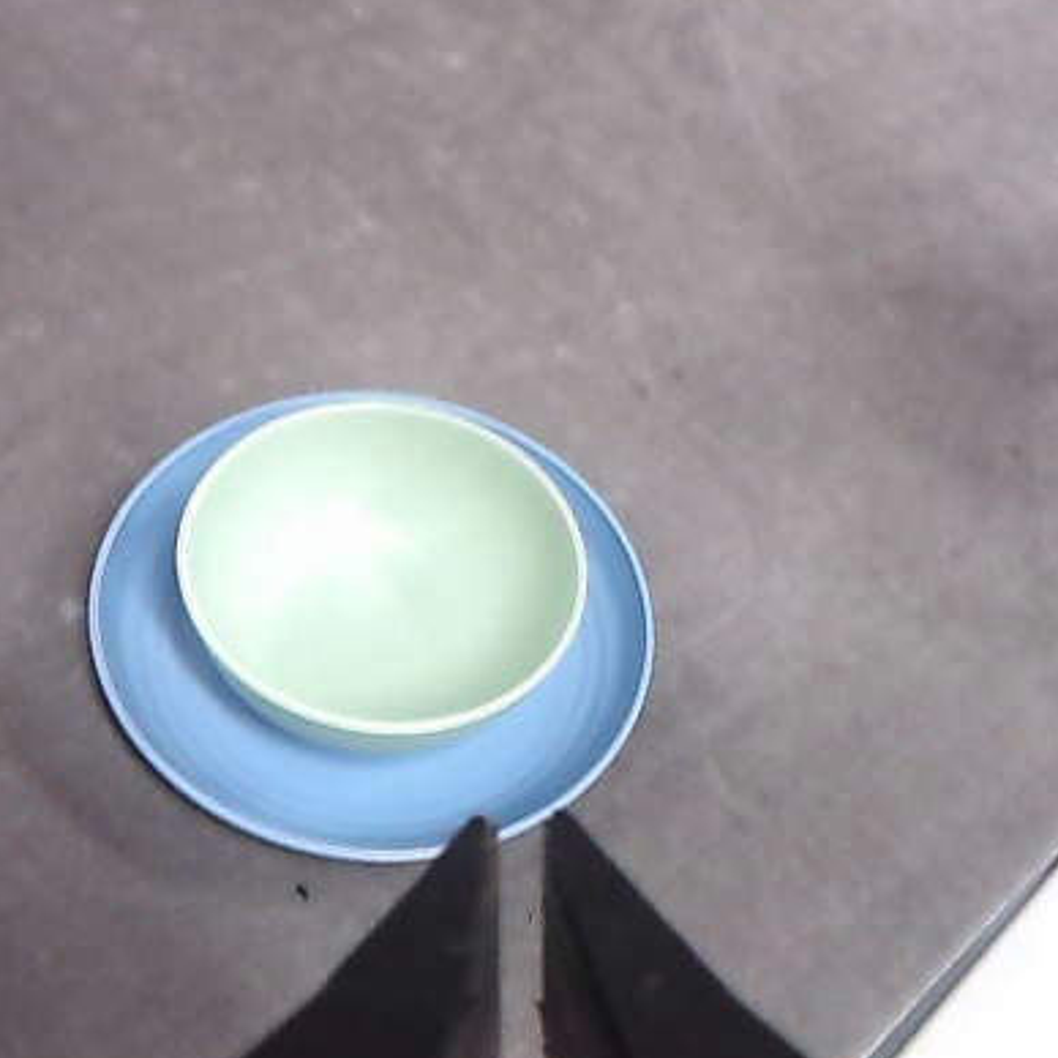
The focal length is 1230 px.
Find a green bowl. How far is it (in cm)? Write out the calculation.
Position in the image: (377, 560)
Opposite edges: (209, 655), (551, 485)
Size in pixels = sqrt((551 - 209)**2 + (655 - 485)**2) = 382 px
Real size ~ 14.0 cm
Depth = focal length * real size / size in pixels = 1230 * 14.0 / 382 = 45.1 cm
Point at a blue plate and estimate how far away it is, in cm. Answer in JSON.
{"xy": [304, 797], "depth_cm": 41.6}
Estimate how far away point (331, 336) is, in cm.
55.6
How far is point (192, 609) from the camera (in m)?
0.41
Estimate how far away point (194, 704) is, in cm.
42.8
